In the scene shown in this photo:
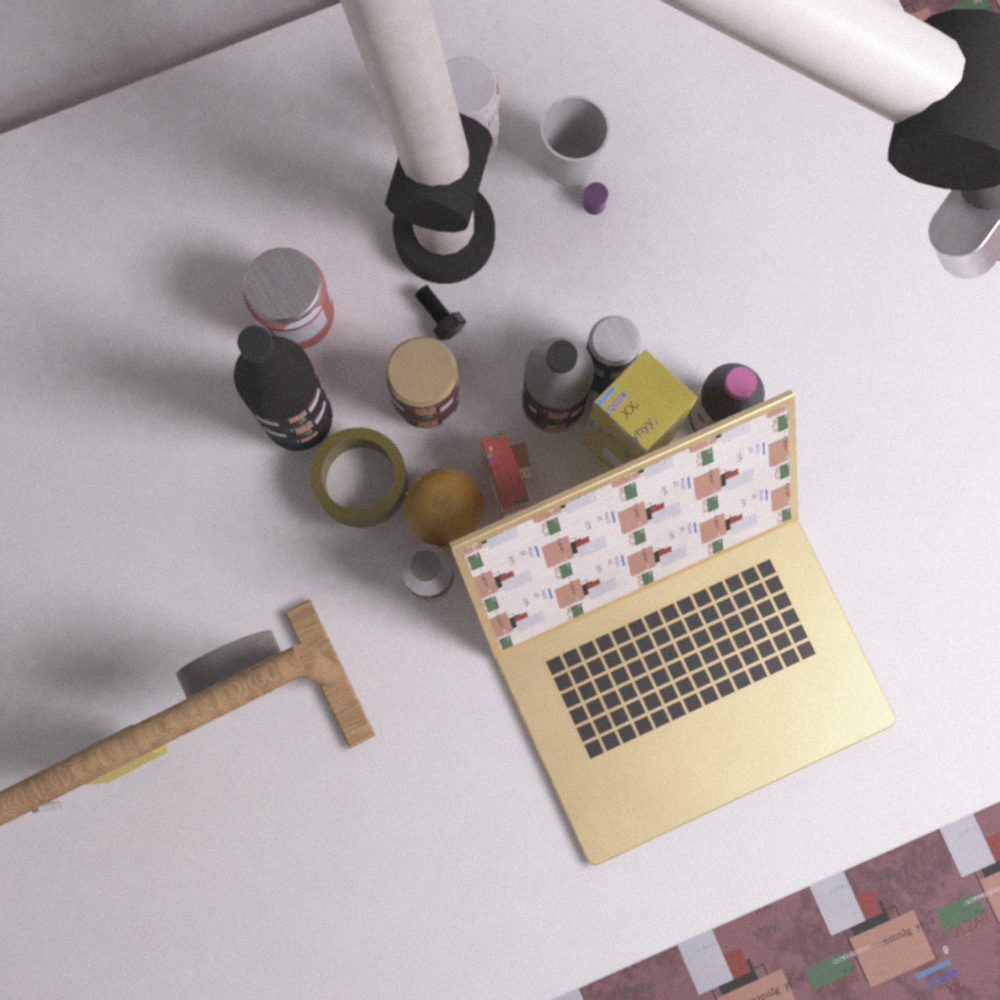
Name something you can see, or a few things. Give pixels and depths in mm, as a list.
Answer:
- box [637,413]: 1395 mm
- cylinder [595,198]: 1606 mm

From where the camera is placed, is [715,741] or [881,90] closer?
[881,90]

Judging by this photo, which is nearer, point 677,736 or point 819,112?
point 677,736

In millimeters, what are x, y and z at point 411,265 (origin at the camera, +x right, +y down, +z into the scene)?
(-96, -255, 1592)

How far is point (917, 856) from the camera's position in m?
2.125

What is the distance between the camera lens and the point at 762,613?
1.550m

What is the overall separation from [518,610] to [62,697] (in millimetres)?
492

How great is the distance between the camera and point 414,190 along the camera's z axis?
139.6cm

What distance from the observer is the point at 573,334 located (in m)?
1.612

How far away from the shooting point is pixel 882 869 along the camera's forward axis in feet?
6.962

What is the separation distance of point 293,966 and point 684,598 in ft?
1.819

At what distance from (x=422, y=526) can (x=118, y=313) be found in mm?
425

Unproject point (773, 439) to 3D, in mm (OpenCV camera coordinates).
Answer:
(267, -59, 1432)

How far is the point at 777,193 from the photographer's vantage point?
5.383 feet

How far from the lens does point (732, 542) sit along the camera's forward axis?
1549 millimetres

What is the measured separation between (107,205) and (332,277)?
0.871 ft

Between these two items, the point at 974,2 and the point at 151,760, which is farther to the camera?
the point at 974,2

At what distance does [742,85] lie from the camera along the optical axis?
166.2 cm
